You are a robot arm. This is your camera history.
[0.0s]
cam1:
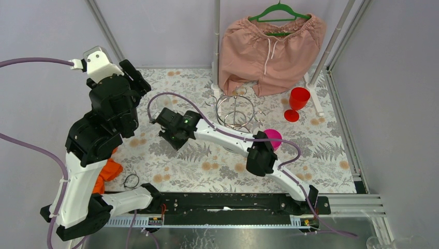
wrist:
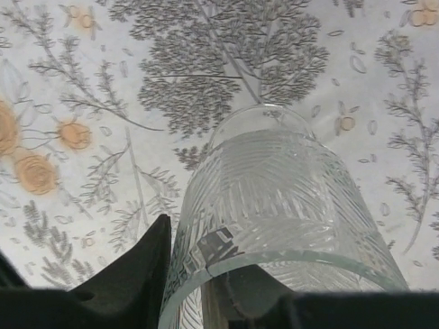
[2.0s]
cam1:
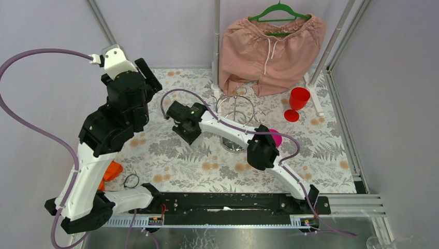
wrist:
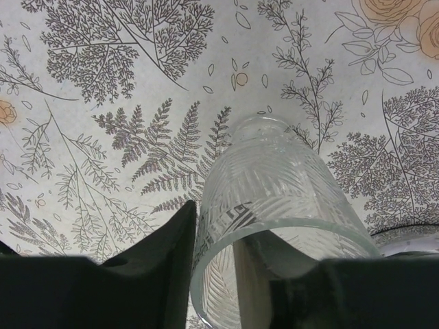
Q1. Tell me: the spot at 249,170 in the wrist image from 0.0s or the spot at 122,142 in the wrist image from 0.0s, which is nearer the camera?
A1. the spot at 249,170 in the wrist image from 0.0s

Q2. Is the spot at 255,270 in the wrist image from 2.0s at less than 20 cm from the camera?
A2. yes

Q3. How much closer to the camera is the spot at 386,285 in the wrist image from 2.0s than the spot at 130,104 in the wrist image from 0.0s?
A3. 19.6 cm

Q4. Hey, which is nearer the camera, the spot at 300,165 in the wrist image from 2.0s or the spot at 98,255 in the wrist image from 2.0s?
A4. the spot at 300,165 in the wrist image from 2.0s

